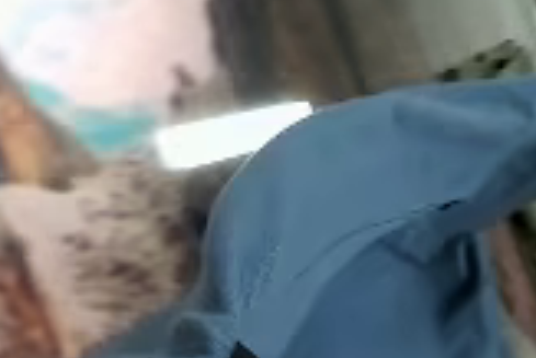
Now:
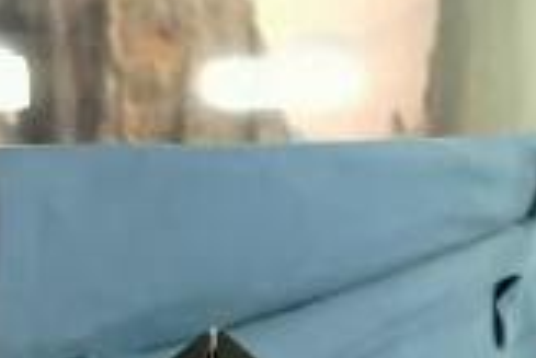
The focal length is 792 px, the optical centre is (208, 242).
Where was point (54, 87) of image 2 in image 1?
out of view
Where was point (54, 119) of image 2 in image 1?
out of view
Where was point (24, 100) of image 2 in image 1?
out of view
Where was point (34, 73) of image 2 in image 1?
out of view
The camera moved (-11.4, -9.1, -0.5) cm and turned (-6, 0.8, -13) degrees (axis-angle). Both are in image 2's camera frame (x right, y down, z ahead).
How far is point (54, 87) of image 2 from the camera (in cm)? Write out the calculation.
Match in image 1: out of view, so can't triangulate
Depth by eye ≈ 29.6 cm
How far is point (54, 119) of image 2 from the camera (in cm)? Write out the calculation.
Match in image 1: out of view, so can't triangulate
Depth by eye ≈ 29.6 cm
